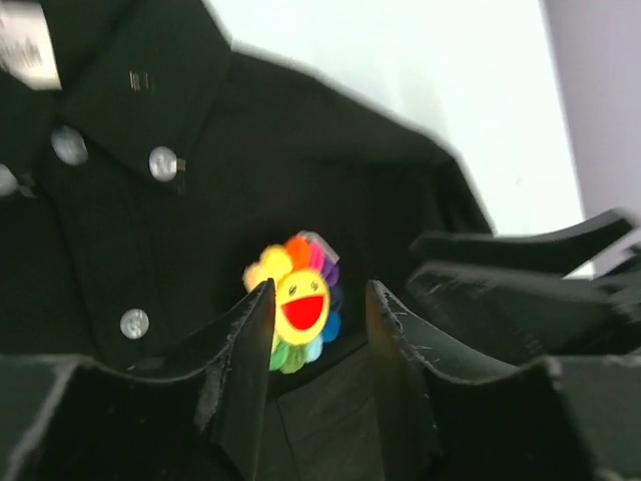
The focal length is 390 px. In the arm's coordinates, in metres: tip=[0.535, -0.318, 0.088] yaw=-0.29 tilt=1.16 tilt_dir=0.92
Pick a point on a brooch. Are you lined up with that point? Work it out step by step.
Brooch: at (301, 266)
Where the gripper would land if lowered straight down: (250, 293)
Offset right in the picture ≈ 0.028 m
Offset up in the picture ≈ 0.015 m
Picture right, in the arm's axes = (cos(yaw), sin(yaw)) = (cos(-0.29), sin(-0.29)) = (0.958, -0.286)
Picture up, in the arm's axes = (-sin(yaw), cos(yaw)) = (0.286, 0.958)
Move = offset right × picture right + offset up × picture up = 0.028 × (0.958, -0.286) + 0.015 × (0.286, 0.958) = (0.031, 0.006) m
New position = tip + move = (0.535, -0.318) + (0.031, 0.006) = (0.566, -0.312) m
Distance to move = √(0.031² + 0.006²) = 0.032 m
Lined up (within 0.02 m)? 0.032 ≥ 0.02, so no
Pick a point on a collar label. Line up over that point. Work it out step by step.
Collar label: at (27, 57)
Where the gripper would land if lowered straight down: (250, 293)
Offset right in the picture ≈ -0.096 m
Offset up in the picture ≈ 0.086 m
Picture right, in the arm's axes = (cos(yaw), sin(yaw)) = (cos(-0.29), sin(-0.29)) = (0.958, -0.286)
Picture up, in the arm's axes = (-sin(yaw), cos(yaw)) = (0.286, 0.958)
Move = offset right × picture right + offset up × picture up = -0.096 × (0.958, -0.286) + 0.086 × (0.286, 0.958) = (-0.067, 0.110) m
New position = tip + move = (0.535, -0.318) + (-0.067, 0.110) = (0.468, -0.208) m
Distance to move = √((-0.067)² + 0.110²) = 0.129 m
Lined up before moving (within 0.02 m)? 0.129 ≥ 0.02, so no
